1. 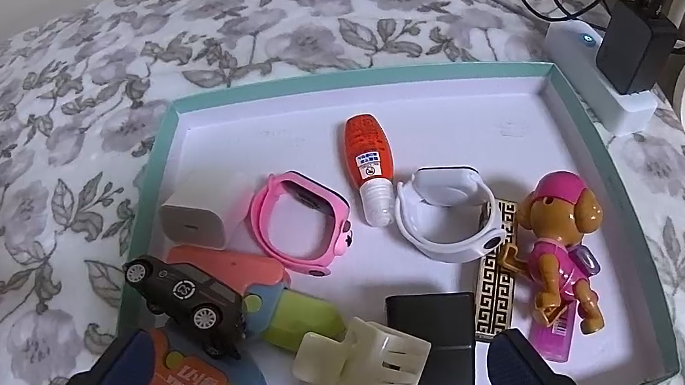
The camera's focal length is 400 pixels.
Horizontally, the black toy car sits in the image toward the left.
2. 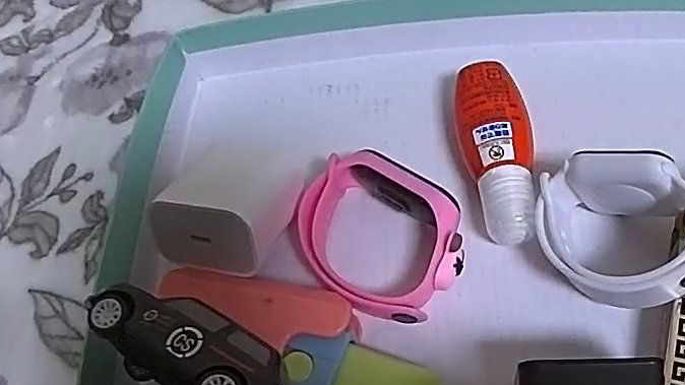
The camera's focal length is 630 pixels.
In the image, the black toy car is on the left.
